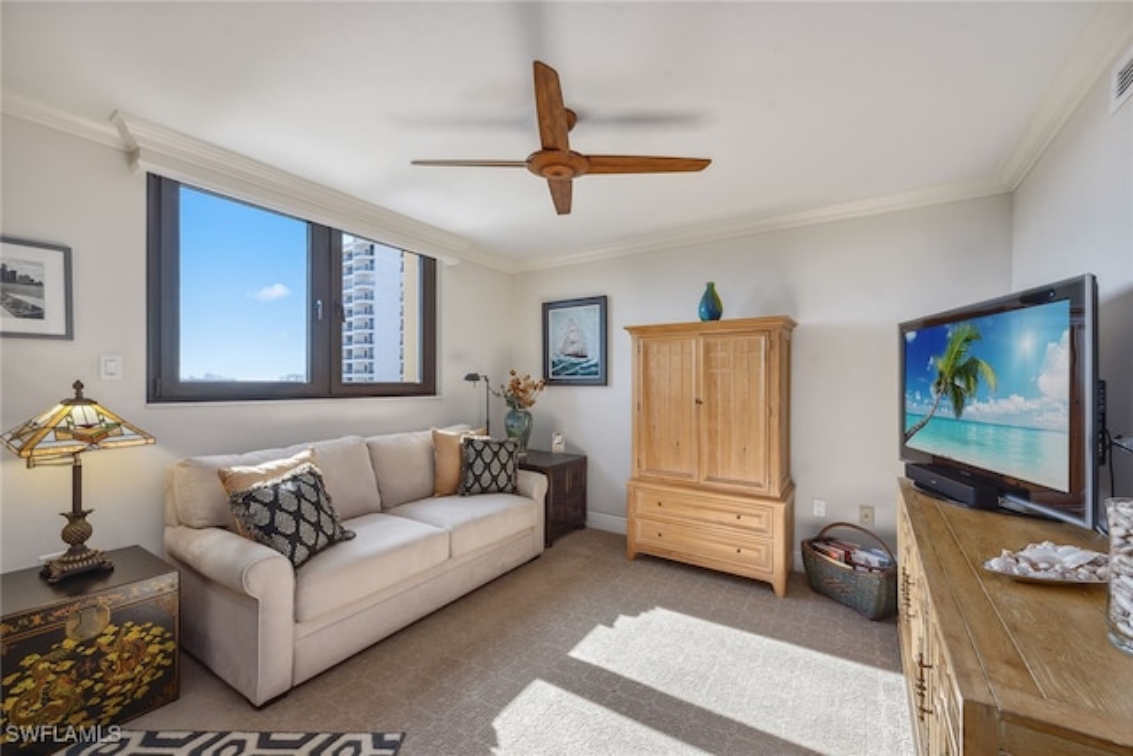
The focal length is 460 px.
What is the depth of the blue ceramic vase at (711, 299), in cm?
301.2
